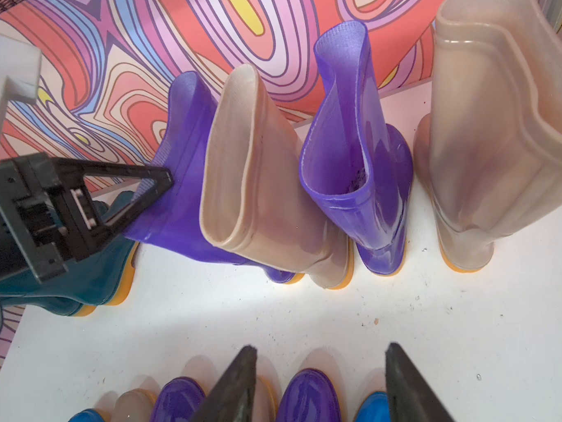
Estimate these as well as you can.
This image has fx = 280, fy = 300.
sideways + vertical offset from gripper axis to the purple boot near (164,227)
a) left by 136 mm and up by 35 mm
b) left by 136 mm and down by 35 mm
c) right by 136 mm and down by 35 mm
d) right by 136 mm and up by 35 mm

b

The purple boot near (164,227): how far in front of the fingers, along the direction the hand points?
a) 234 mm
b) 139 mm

b

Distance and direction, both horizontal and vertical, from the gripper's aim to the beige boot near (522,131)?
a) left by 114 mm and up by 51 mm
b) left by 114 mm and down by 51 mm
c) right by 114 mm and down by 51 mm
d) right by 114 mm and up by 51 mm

d

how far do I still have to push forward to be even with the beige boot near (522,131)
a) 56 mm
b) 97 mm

b

